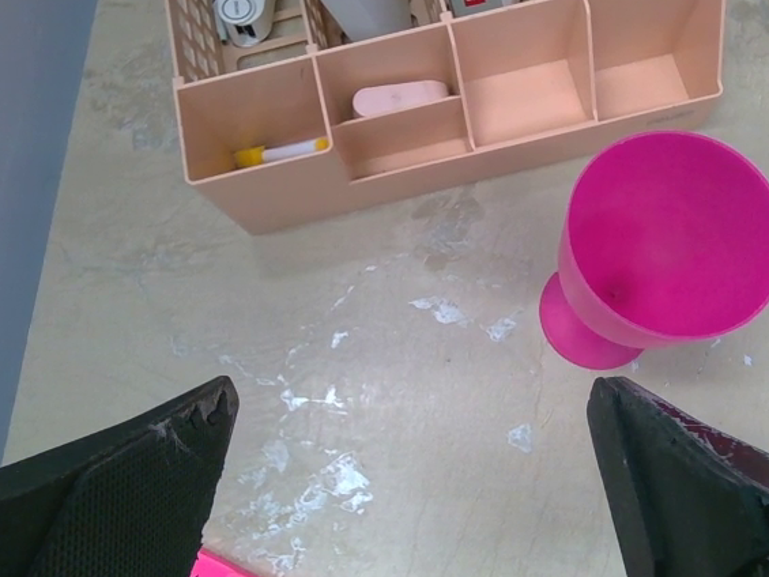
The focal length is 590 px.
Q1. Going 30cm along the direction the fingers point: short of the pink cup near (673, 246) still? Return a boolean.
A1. false

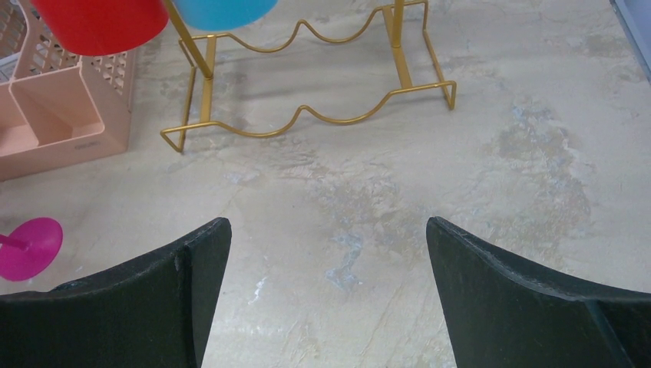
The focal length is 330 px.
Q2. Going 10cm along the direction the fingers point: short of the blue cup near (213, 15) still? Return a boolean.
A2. true

